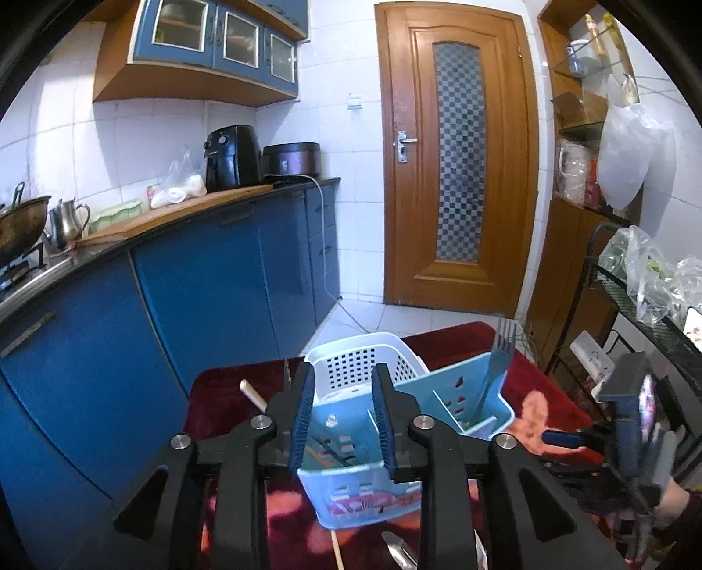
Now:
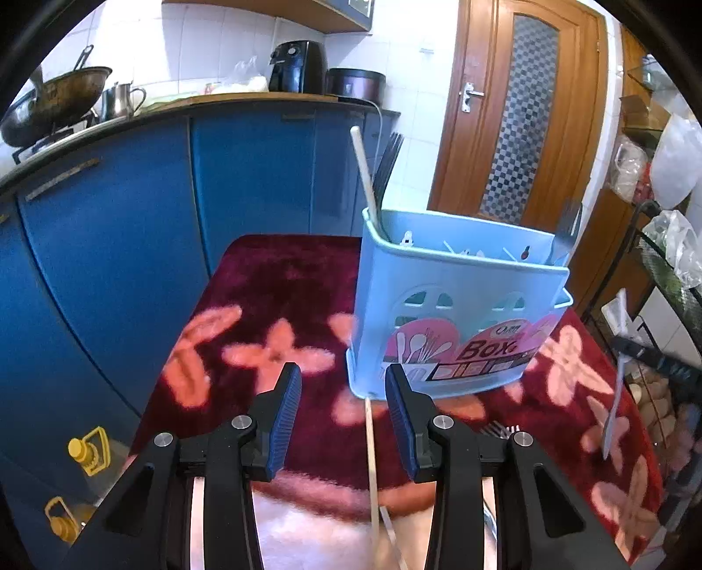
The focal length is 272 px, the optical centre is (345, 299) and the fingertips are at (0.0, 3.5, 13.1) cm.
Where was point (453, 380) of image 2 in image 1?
[404, 506]
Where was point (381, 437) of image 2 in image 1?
[348, 559]
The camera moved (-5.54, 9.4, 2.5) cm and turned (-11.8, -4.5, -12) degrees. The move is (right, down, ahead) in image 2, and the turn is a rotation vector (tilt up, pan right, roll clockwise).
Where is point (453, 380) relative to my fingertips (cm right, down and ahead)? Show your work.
Same point in image 1: (404, 506)
Lens distortion: too large to triangulate
Estimated depth ~ 20.7 cm
Right of the camera ~ 9.0 cm
Down from the camera ~ 6.8 cm
From the fingertips = (right, down, depth) - fingertips = (9.0, 6.8, 20.7) - (0.0, 3.5, 13.1) = (9.0, 3.3, 7.6) cm
Between the fingers? no
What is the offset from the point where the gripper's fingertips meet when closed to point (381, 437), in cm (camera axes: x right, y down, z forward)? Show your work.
Same point in image 1: (348, 559)
Lens distortion: too large to triangulate
Estimated depth ~ 18.7 cm
Right of the camera ~ 2.7 cm
Down from the camera ~ 10.5 cm
From the fingertips = (right, down, depth) - fingertips = (2.7, 10.5, 18.7) - (0.0, 3.5, 13.1) = (2.7, 7.0, 5.6) cm
Between the fingers? no
